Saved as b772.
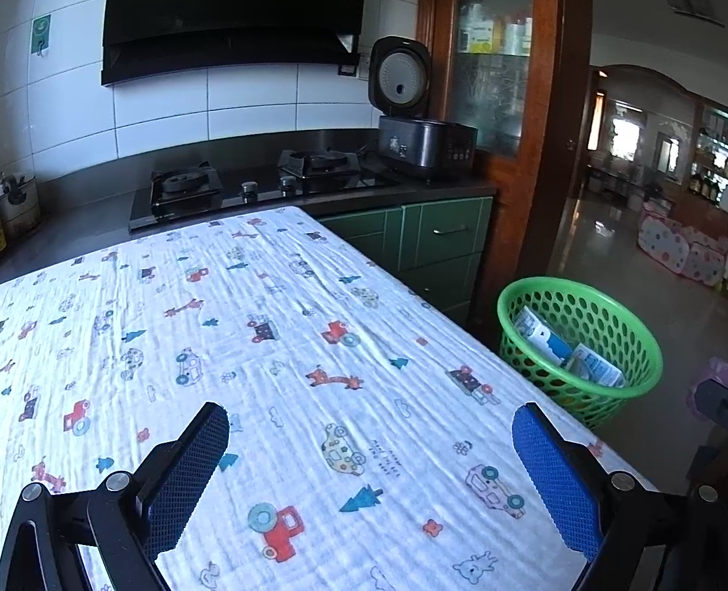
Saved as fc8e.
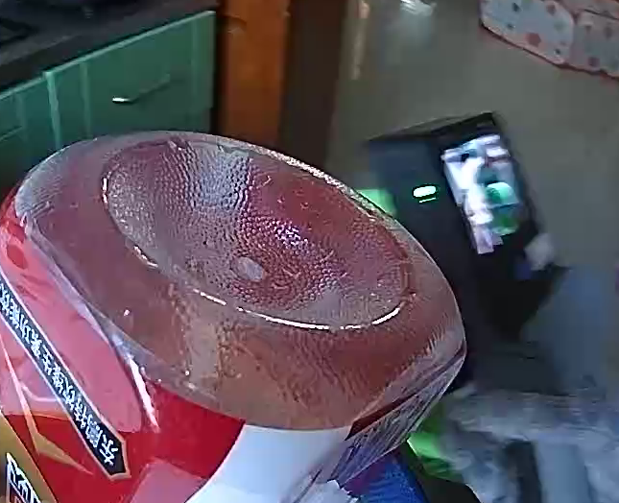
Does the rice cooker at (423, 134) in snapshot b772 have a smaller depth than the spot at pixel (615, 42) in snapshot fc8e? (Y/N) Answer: Y
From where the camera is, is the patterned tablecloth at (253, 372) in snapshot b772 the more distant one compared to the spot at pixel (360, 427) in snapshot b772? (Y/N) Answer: Y
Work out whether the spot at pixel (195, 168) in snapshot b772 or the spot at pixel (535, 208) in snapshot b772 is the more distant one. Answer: The spot at pixel (535, 208) in snapshot b772
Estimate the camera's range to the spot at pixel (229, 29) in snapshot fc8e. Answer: Roughly 111.2 centimeters
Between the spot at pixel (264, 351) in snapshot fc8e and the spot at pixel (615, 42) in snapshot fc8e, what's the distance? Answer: Roughly 417.7 centimeters
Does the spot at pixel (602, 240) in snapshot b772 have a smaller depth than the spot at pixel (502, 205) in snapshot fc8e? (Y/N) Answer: N
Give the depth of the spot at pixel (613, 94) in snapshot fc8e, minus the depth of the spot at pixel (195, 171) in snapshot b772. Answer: 242.1 centimeters
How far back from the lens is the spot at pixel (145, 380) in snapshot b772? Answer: Roughly 29.2 centimeters
